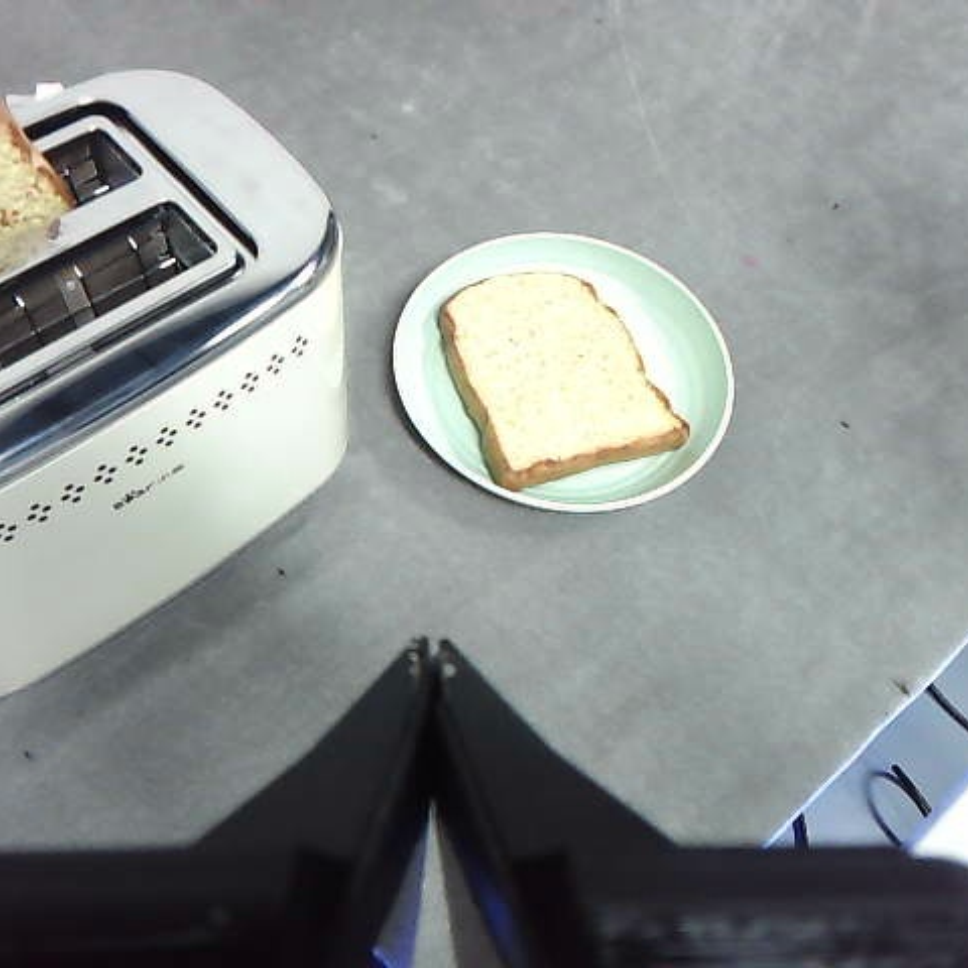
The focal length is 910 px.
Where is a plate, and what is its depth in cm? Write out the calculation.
Location: (672, 327)
Edges: (394, 372), (731, 372)
Apparent size = 731 − 394 = 337 px
True size ≈ 20.6 cm
Distance = focal length × true size / apparent size = 910 × 20.6 / 337 = 55.6 cm
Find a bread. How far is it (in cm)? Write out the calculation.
Location: (561, 398)
Edges: (467, 409), (632, 343)
Apparent size = √((632 − 467)² + (409 − 343)²) = 178 px
True size ≈ 11.2 cm
Distance = focal length × true size / apparent size = 910 × 11.2 / 178 = 57.3 cm
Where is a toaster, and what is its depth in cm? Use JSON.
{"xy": [9, 472], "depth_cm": 31.4}
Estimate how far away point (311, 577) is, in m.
0.49
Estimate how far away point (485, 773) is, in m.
0.09
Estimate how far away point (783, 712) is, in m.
0.47
